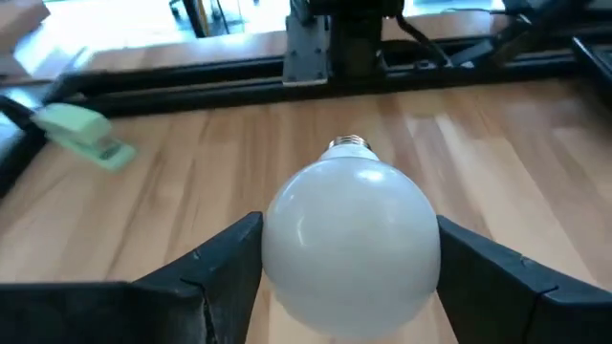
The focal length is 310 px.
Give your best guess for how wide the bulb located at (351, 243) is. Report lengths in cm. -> 5.4
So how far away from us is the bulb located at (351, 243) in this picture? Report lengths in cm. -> 8.4
